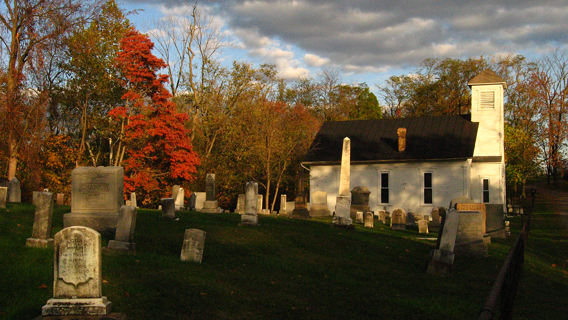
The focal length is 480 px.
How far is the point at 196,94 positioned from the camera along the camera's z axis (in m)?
38.5

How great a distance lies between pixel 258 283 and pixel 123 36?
1091 inches

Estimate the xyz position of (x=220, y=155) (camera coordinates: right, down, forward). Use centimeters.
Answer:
(-486, -36, 3675)

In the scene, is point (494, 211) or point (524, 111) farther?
point (524, 111)

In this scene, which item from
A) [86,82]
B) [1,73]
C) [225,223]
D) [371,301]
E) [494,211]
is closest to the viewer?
[371,301]

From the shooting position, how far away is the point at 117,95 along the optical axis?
3134 centimetres

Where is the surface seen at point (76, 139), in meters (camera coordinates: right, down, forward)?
(-13.71, -1.34, 31.83)

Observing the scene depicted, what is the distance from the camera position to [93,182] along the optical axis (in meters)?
11.5

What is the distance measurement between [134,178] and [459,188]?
19.7 metres

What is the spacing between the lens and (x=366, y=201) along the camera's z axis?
89.0 feet

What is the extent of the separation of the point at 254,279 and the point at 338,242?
5507 millimetres

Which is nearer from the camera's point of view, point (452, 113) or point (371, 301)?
point (371, 301)

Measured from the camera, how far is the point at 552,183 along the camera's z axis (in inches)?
2470

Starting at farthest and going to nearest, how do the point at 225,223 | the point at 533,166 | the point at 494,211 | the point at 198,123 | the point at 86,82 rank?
1. the point at 533,166
2. the point at 198,123
3. the point at 86,82
4. the point at 494,211
5. the point at 225,223

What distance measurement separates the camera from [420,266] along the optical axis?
11.2 metres

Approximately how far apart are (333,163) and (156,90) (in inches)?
494

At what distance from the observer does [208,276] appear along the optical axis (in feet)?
26.7

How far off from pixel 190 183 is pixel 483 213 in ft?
67.7

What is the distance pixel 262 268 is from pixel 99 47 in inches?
1071

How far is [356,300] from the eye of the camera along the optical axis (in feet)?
25.3

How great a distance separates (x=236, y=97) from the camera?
122ft

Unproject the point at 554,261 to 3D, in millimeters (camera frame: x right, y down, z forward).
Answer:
(7762, 2912, 13852)

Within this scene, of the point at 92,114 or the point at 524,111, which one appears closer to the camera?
the point at 92,114
